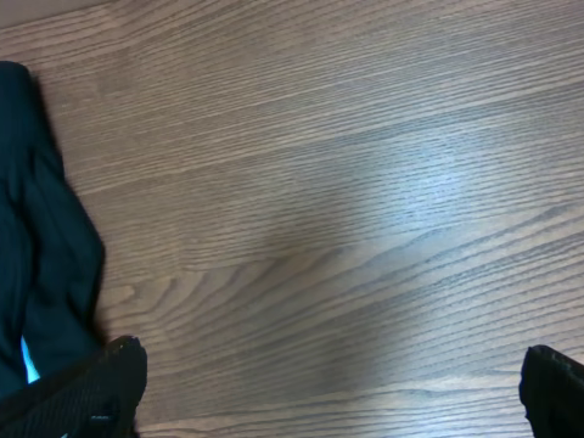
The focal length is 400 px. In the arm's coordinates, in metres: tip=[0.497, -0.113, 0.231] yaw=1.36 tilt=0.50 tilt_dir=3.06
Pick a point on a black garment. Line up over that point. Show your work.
Black garment: pixel (24, 256)
Spot straight below the gripper: (354, 273)
Error right in the image ~ -0.263 m
Error up in the image ~ 0.011 m
Image right, in the arm's axes = (cos(yaw), sin(yaw)) = (cos(1.36), sin(1.36)) = (0.209, 0.978)
Image up, in the arm's axes = (-sin(yaw), cos(yaw)) = (-0.978, 0.209)
Move = error right * image right + error up * image up = -0.263 * (0.209, 0.978) + 0.011 * (-0.978, 0.209) = (-0.066, -0.255) m
New position = tip + move = (0.497, -0.113) + (-0.066, -0.255) = (0.431, -0.368) m
Length of the move = sqrt((-0.066)**2 + (-0.255)**2) = 0.263 m
Lined up before moving (within 0.02 m)? 0.263 >= 0.02, so no
